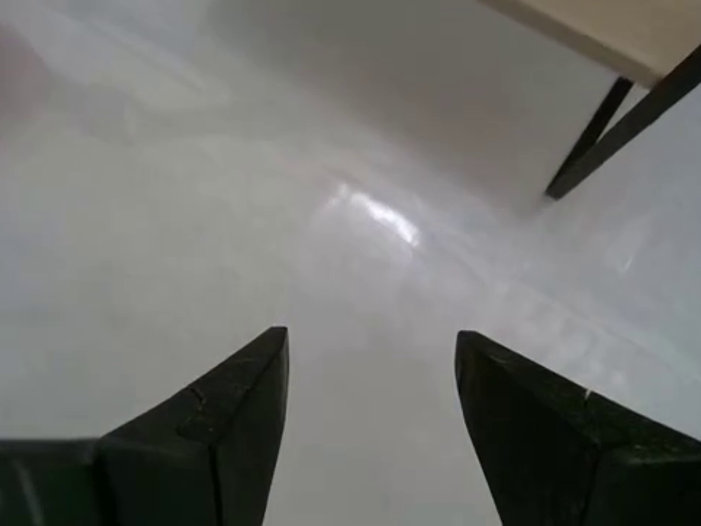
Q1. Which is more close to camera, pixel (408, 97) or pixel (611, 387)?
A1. pixel (611, 387)

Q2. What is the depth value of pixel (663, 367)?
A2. 0.300 metres

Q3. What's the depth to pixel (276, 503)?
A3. 0.303 metres

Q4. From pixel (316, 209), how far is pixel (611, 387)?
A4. 0.224 metres

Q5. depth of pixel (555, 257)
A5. 0.318 metres

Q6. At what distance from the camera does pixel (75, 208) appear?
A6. 0.350 metres

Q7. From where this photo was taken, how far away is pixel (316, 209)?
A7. 0.337 metres

